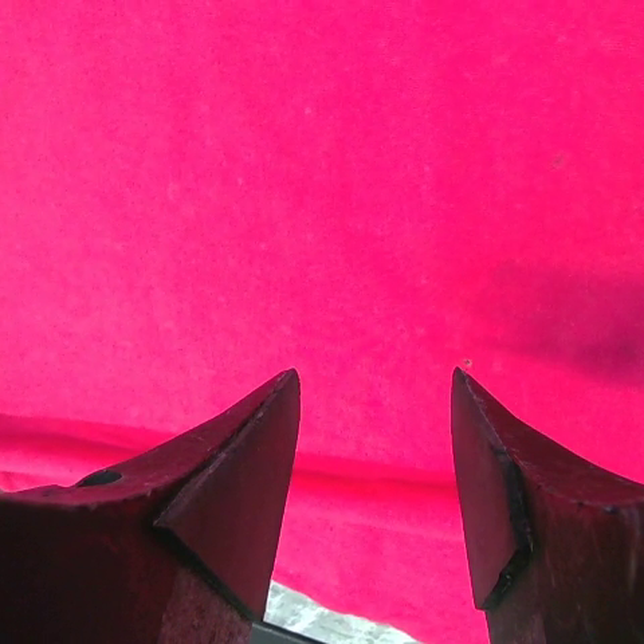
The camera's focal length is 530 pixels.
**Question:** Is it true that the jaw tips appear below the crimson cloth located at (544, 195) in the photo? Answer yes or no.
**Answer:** yes

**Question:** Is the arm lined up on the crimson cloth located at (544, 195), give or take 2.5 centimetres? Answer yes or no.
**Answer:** no

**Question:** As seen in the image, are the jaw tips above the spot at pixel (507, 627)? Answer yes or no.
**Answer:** yes

